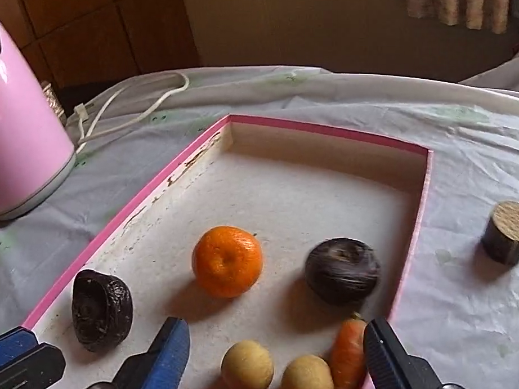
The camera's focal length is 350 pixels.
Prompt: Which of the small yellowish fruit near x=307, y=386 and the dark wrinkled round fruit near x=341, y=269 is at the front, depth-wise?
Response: The small yellowish fruit.

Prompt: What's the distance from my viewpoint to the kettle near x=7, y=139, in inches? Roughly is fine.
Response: ~11 inches.

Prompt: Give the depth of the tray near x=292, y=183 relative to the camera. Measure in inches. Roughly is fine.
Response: ~11 inches.

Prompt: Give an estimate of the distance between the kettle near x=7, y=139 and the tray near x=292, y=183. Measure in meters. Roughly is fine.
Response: ~0.31 meters.

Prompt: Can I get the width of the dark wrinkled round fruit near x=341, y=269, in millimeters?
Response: ~41 millimeters.

